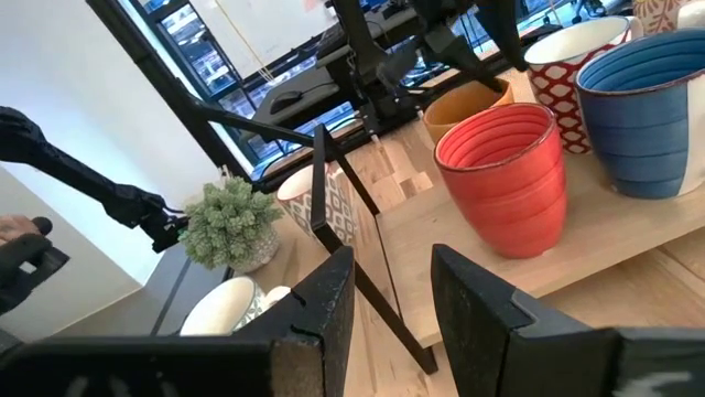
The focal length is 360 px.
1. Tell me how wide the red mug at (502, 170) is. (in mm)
80 millimetres
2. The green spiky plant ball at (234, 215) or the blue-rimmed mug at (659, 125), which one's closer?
the blue-rimmed mug
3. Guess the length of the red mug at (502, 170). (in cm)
12.2 centimetres
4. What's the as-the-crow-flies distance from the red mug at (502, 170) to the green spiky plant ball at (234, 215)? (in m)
0.391 metres
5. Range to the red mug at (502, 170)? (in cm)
23.5 centimetres
